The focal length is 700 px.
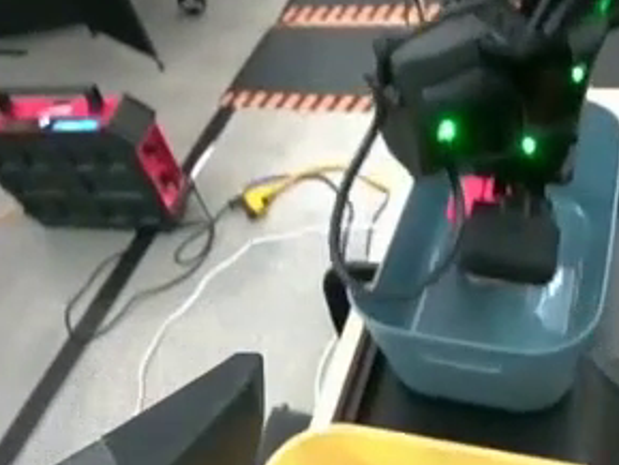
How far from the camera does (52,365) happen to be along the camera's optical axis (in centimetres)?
183.9

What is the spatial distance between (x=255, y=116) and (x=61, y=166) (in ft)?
2.213

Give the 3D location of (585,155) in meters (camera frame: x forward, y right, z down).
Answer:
(0.633, 0.258, -0.072)

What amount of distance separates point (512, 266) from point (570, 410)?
0.176 metres

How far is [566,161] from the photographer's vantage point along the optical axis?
439 mm

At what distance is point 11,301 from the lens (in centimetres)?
205.0

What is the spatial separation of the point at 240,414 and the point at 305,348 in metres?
1.606

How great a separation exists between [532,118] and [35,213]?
203.3 cm

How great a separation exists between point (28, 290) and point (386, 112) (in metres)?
1.885

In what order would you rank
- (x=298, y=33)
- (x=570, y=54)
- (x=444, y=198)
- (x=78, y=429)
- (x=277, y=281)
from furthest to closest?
(x=298, y=33) > (x=277, y=281) > (x=78, y=429) > (x=444, y=198) > (x=570, y=54)

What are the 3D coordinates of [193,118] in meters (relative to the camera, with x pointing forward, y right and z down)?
(2.451, -0.395, -0.390)

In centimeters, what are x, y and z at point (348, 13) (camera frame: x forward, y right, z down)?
(266.8, 15.1, -82.9)

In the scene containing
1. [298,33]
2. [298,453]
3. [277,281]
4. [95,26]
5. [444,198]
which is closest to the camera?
[298,453]

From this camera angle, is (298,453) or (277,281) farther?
(277,281)

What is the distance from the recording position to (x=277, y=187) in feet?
6.831

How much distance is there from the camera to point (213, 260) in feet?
6.410

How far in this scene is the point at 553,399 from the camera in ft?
1.720

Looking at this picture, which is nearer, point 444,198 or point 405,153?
point 405,153

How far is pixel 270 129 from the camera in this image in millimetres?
2306

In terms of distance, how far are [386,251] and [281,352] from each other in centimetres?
112.7

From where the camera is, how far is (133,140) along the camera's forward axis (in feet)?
6.066

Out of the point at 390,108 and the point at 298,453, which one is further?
the point at 298,453

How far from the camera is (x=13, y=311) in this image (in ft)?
6.600
